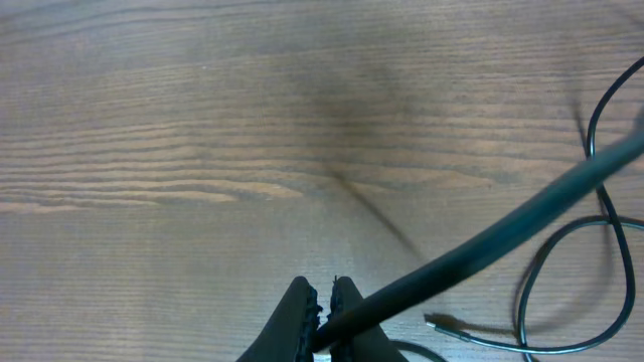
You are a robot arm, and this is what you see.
Prompt: Which sits closer to the camera, the spot at pixel 412,49 or the spot at pixel 503,329, in this frame? Answer in JSON.
Response: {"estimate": "spot at pixel 503,329"}

Prompt: If I'm looking through this camera, how far away is the spot at pixel 496,57? Measure in m. Answer in JSON.
Response: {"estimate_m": 0.285}

Prompt: quick check: the spot at pixel 302,327 or the spot at pixel 331,160 closer to cam? Answer in JSON.
Response: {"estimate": "spot at pixel 302,327"}

Prompt: How far from the camera would you say the spot at pixel 219,150 is? Measure in m. Answer in JSON.
Response: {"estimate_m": 0.303}

